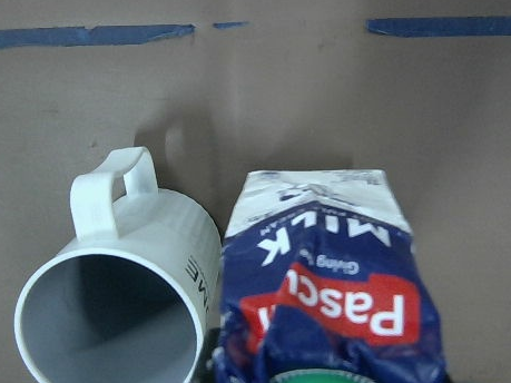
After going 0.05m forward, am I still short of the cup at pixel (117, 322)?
yes
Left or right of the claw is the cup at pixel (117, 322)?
left
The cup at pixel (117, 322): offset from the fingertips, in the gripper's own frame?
0.101m left; 0.038m down; 0.127m forward
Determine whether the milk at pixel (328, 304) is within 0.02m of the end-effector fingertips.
no
